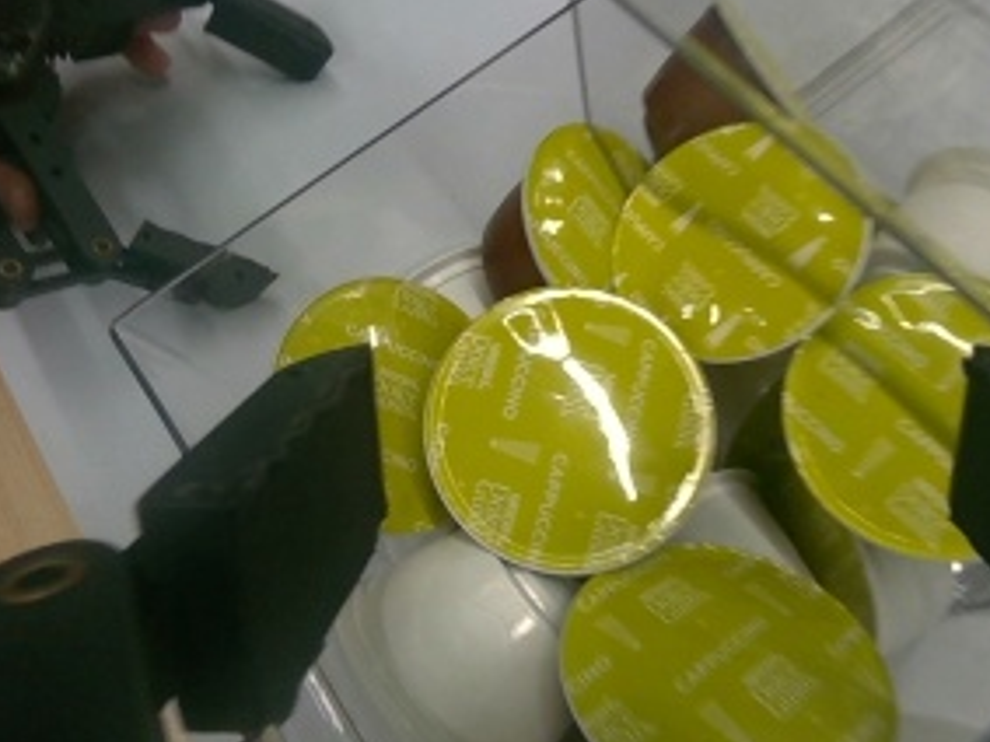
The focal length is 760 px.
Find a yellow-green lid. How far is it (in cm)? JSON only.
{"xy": [568, 404], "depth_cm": 13.9}
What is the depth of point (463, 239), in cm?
18.0
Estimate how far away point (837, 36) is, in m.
0.277
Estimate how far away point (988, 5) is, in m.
0.281
